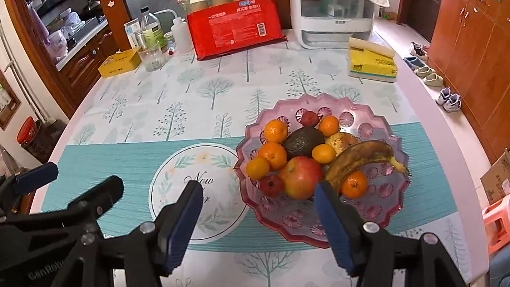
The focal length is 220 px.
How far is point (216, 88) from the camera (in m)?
0.563
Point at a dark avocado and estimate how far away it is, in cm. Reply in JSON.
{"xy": [302, 140], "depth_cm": 35.2}
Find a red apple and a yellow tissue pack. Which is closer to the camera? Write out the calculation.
Red apple: pixel (302, 173), depth ≈ 31.0 cm
Yellow tissue pack: pixel (123, 62), depth ≈ 68.3 cm
Comparison: 31.0 < 68.3
Answer: red apple
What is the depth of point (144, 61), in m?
0.649
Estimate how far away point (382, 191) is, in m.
0.290
